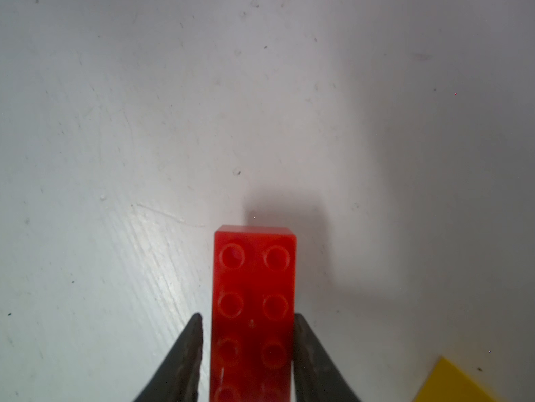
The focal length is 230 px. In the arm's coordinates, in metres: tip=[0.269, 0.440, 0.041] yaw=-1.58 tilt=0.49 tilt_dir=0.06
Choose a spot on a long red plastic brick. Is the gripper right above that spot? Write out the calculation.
Long red plastic brick: at (253, 251)
Going straight down, the gripper lands at: (243, 327)
Gap right in the image ≈ 0.004 m
Gap up in the image ≈ 0.032 m
Image right, in the arm's axes = (cos(yaw), sin(yaw)) = (cos(-1.58), sin(-1.58)) = (-0.009, -1.000)
Image up, in the arm's axes = (-sin(yaw), cos(yaw)) = (1.000, -0.009)
Move = gap right · image right + gap up · image up = 0.004 · (-0.009, -1.000) + 0.032 · (1.000, -0.009) = (0.032, -0.004) m
New position = tip + move = (0.269, 0.440) + (0.032, -0.004) = (0.301, 0.436) m
Distance to move = √(0.032² + (-0.004)²) = 0.032 m
Lined up (within 0.02 m)? 0.032 ≥ 0.02, so no
